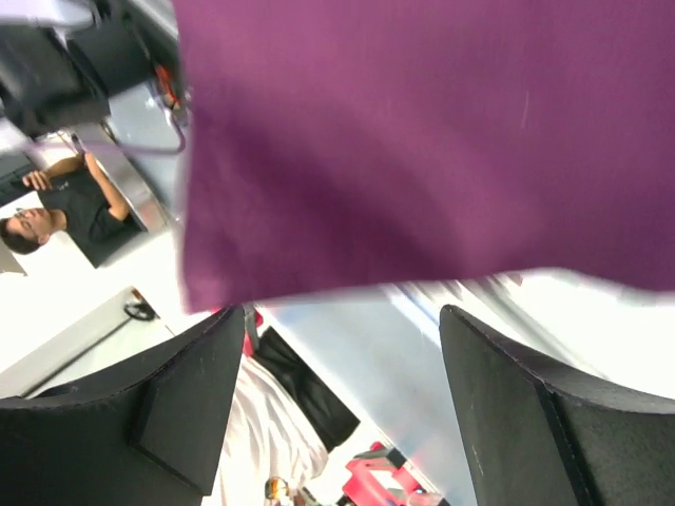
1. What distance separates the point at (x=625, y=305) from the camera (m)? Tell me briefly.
Depth: 0.201m.
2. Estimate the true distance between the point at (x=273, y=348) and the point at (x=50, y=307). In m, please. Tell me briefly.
About 1.988m.
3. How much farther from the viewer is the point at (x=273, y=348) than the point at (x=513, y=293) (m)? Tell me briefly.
Around 0.798m, I think.
